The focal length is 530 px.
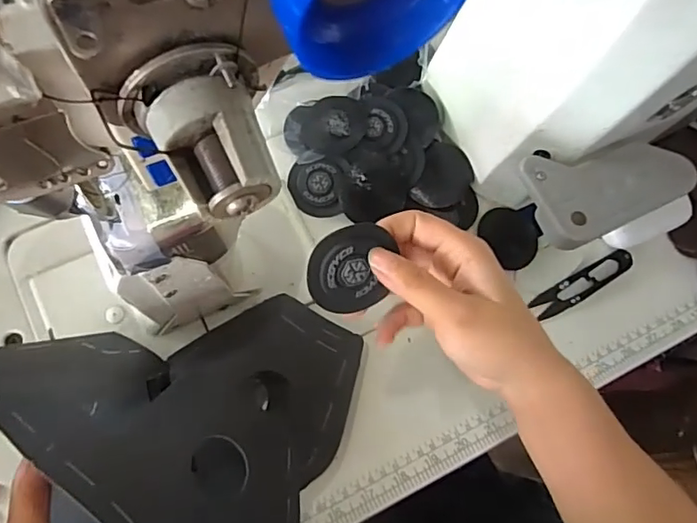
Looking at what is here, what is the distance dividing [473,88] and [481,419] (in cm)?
24.4

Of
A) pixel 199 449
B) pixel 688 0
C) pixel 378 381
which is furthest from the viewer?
pixel 378 381

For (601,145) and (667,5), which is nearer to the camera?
(667,5)

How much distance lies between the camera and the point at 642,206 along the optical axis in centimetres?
35.6

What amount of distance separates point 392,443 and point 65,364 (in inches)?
8.75

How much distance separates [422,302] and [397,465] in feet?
0.548

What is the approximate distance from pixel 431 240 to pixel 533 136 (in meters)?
0.130

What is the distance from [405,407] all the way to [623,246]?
0.738ft

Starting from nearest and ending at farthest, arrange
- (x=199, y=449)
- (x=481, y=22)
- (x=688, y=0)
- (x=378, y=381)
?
(x=688, y=0) → (x=199, y=449) → (x=481, y=22) → (x=378, y=381)

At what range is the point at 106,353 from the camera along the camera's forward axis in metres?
0.340

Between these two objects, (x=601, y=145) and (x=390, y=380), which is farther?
(x=390, y=380)

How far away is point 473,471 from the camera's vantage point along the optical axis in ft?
1.454

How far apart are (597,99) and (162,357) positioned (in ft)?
1.029

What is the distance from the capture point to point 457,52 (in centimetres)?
38.6

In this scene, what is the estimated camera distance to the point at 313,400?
0.366 m

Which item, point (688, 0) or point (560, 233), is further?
point (560, 233)

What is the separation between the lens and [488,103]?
1.248ft

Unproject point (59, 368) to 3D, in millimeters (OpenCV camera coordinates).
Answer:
(-167, 62, 312)

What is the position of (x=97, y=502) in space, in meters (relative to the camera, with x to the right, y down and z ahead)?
(-0.118, 0.113, 0.252)

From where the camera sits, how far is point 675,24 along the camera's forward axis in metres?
0.245

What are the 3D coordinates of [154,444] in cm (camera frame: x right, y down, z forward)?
(-10.5, 10.0, 29.2)

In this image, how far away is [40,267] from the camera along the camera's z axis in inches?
15.44

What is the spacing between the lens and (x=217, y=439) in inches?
12.35
